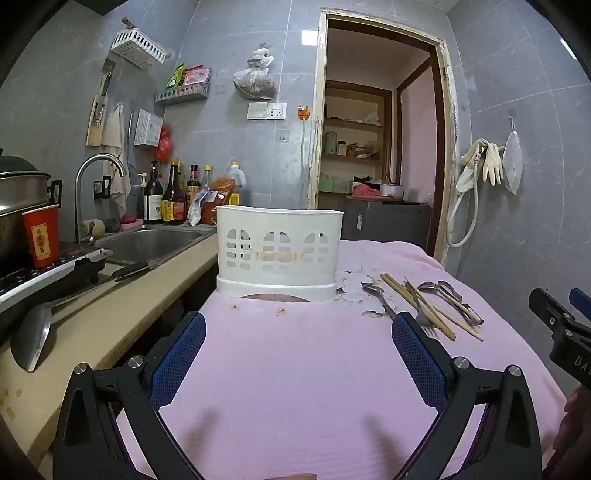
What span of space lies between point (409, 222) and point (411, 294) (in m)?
1.171

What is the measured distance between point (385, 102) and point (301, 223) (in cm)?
234.7

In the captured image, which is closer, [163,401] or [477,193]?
[163,401]

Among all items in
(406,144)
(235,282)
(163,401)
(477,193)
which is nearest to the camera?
(163,401)

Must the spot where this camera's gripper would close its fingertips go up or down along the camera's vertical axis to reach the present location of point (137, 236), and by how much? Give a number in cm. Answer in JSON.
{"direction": "up", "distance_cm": 8.0}

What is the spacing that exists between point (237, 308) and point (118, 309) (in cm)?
17.1

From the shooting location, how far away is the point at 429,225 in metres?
1.379

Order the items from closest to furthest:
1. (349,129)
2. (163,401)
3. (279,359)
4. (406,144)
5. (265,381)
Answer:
1. (163,401)
2. (265,381)
3. (279,359)
4. (406,144)
5. (349,129)

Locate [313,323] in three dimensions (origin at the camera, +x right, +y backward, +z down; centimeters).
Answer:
(2.0, -26.7, 9.1)

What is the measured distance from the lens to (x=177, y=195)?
0.780 meters

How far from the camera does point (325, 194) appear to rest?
7.238ft

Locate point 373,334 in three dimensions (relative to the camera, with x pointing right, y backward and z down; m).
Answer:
(0.091, -0.247, 0.102)

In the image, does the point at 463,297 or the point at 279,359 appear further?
the point at 463,297

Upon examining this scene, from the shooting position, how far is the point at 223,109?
857mm

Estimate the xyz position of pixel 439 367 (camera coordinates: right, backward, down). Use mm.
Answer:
(52, -62, 43)

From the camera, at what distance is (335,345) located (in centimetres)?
22.7

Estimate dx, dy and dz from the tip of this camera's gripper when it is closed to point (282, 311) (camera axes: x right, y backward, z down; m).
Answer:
(-0.019, -0.161, 0.047)

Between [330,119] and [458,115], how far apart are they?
1432 millimetres

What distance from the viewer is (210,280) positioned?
1.449 ft

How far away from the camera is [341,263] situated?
49.1cm

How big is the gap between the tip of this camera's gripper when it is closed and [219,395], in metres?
0.105

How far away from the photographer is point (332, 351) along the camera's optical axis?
0.713 ft

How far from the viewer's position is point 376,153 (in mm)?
2113

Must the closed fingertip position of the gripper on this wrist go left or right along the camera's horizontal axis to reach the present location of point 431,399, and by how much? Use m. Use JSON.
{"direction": "right", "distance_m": 0.051}

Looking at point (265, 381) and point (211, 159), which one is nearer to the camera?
point (265, 381)

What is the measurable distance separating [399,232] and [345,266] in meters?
1.071

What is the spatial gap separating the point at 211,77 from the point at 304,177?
70.2 cm
